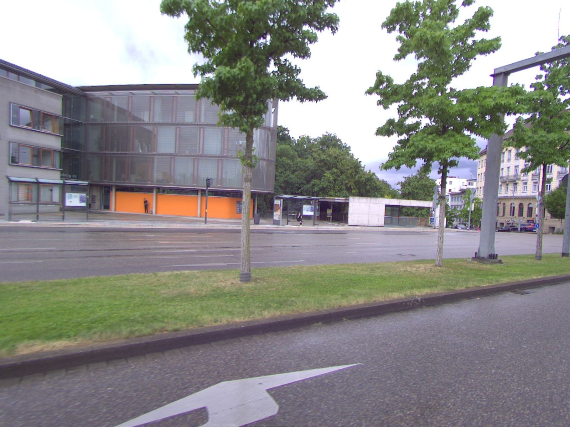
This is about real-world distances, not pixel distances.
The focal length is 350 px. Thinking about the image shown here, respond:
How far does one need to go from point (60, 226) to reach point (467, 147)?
21920mm

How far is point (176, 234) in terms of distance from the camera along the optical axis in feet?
64.7

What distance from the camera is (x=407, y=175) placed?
191 ft

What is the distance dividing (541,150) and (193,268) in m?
11.6

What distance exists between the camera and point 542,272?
9153 mm

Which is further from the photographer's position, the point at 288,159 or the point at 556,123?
the point at 288,159

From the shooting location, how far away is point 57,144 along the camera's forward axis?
34068 millimetres

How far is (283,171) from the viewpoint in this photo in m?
50.1

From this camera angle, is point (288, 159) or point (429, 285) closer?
point (429, 285)

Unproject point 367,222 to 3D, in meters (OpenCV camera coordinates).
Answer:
(9.31, 0.96, 39.57)

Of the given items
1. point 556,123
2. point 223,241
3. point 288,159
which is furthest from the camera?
point 288,159

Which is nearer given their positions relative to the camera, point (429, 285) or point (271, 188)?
point (429, 285)

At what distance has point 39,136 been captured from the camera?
32334mm

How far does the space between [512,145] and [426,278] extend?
24.4 feet

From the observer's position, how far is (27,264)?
908 centimetres

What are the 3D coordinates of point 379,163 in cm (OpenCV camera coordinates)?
(273, -138, 1018)

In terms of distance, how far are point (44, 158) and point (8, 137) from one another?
4492mm

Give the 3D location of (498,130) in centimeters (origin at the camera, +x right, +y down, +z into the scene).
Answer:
(557, -207, 925)

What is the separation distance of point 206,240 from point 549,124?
1456 cm

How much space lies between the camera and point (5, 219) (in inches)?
842

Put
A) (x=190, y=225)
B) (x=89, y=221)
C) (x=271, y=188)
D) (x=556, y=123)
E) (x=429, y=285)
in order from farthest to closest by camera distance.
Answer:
(x=271, y=188) > (x=190, y=225) > (x=89, y=221) > (x=556, y=123) > (x=429, y=285)

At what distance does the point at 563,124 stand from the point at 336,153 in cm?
3610

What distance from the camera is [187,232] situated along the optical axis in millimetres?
21518
